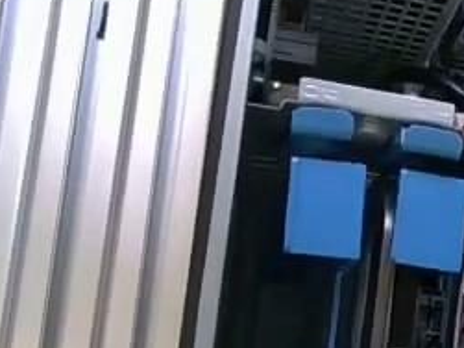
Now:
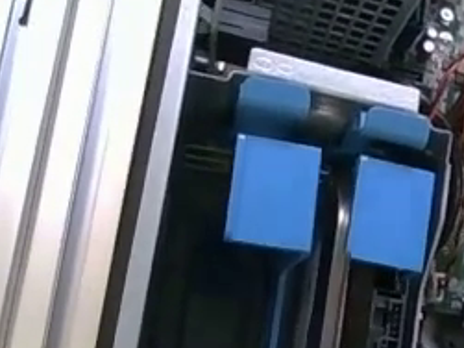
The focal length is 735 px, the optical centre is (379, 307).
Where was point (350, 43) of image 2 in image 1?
[397, 45]
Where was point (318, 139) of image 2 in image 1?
[364, 154]
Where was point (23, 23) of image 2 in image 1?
[100, 36]
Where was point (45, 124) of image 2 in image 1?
[124, 131]
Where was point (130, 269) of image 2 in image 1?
[204, 284]
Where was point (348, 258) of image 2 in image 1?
[393, 262]
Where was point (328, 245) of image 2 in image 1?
[376, 247]
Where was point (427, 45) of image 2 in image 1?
out of view
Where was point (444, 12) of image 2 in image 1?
out of view
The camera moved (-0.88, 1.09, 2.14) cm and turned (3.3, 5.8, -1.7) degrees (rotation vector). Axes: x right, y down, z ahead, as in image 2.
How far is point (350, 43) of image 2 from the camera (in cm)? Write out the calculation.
Same point in image 1: (397, 45)
Lens distortion: small
Corrected for the turn = (397, 45) rotated by (-3.3, -5.8, 1.7) degrees = (330, 91)
Disparity in y = 91 - 43 = 48 px
Pixels from centre = 91 - 307 = -216 px
Depth = (focal length * move down - pixels from centre * move ahead) / disparity = (735 * 1.09 - (-216) * 2.14) / 48 = (801.15 - (-462.24)) / 48 = 1263.39 / 48 = 26.3 cm
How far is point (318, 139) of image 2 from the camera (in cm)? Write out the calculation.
Same point in image 1: (364, 154)
Lens distortion: small
Corrected for the turn = (364, 154) rotated by (-3.3, -5.8, 1.7) degrees = (294, 195)
Disparity in y = 195 - 139 = 56 px
Pixels from centre = 195 - 307 = -112 px
Depth = (focal length * move down - pixels from centre * move ahead) / disparity = (735 * 1.09 - (-112) * 2.14) / 56 = (801.15 - (-239.68)) / 56 = 1040.83 / 56 = 18.6 cm
